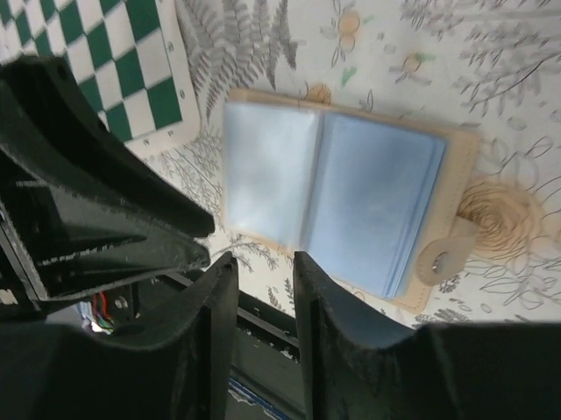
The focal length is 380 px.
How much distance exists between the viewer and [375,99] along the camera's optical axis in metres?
0.21

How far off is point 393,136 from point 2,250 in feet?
0.65

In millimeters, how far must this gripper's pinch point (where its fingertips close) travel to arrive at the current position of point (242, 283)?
161

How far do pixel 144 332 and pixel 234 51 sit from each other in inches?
8.98

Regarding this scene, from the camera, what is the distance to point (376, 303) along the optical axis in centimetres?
23.6

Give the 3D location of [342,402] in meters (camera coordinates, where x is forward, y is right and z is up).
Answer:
(0.060, 0.010, -0.031)

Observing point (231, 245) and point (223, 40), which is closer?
point (223, 40)

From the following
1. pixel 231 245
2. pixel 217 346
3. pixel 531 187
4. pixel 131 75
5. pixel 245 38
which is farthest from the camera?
pixel 131 75

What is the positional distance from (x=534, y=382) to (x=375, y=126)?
0.611 ft

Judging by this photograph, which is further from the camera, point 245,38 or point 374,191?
point 245,38

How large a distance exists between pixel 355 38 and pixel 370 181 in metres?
0.08

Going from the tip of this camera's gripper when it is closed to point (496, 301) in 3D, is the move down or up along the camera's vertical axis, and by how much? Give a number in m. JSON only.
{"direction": "down", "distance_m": 0.027}

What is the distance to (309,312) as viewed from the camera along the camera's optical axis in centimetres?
10.2

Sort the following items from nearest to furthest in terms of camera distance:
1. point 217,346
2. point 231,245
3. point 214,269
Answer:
point 217,346, point 214,269, point 231,245

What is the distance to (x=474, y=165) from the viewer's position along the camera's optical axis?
0.616 feet

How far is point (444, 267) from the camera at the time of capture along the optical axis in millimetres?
170

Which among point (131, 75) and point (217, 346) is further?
point (131, 75)

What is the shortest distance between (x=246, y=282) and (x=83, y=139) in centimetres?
16.3

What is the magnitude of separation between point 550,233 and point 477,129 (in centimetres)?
5.8

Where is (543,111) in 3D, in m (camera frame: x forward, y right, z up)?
(0.167, 0.114, 0.043)

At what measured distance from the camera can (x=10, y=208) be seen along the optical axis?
152mm

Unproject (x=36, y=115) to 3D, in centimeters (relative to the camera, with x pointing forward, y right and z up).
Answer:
(17.5, -11.6, 4.5)

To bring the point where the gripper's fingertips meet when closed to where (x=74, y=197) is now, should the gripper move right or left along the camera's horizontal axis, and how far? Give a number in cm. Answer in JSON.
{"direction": "left", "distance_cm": 8.4}

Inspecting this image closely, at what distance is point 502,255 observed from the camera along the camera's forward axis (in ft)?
0.62

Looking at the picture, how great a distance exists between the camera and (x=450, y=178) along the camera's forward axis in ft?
0.63

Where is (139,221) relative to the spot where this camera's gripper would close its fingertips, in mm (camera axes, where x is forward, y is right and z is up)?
(25, -60, 15)

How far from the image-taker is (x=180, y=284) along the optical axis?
359mm
